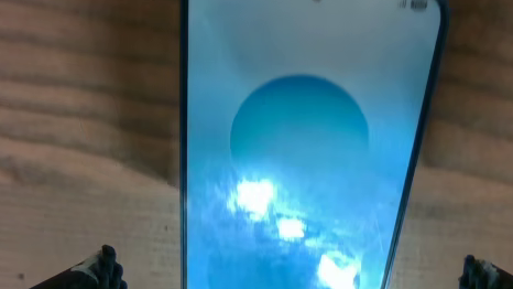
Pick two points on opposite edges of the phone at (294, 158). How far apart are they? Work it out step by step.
Real size ≈ 7.5 cm
Opposite edges: (181, 158), (415, 160)
Size in the image = √((415 − 181)² + (160 − 158)²) = 234 px
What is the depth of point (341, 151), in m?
0.114
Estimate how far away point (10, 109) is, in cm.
11.8
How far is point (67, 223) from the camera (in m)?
0.132
